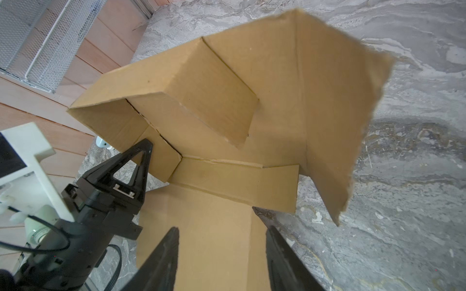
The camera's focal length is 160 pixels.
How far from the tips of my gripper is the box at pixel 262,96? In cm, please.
about 8.8 centimeters
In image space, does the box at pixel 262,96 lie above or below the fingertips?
above
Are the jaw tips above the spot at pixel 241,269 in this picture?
yes
